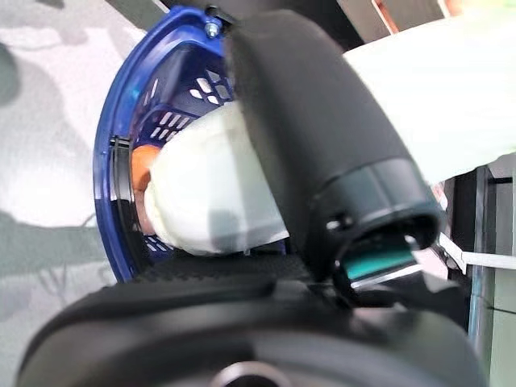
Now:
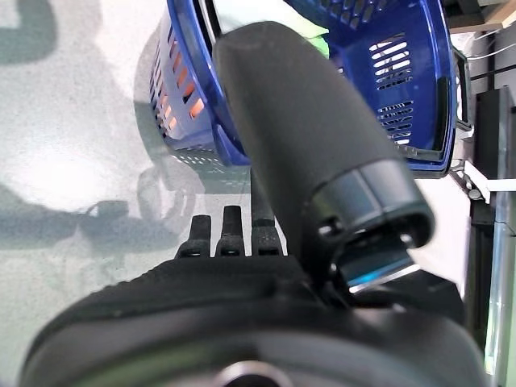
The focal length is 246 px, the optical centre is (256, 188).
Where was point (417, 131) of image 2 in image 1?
hidden
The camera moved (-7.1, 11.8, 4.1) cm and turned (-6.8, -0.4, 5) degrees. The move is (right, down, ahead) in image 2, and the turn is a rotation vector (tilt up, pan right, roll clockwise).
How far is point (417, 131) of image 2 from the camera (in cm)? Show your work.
In image 1: hidden, so can't triangulate
Depth ≈ 42.2 cm
